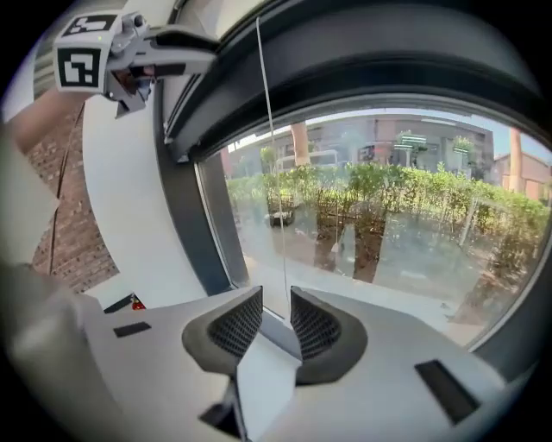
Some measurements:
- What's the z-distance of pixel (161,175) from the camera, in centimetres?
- 32.0 cm
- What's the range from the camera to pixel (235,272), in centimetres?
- 53.8 cm
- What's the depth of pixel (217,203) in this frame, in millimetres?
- 441 mm
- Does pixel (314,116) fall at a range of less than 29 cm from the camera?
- yes
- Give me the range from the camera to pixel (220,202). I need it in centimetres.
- 43.6 cm
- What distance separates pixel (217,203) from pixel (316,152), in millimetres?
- 367 mm
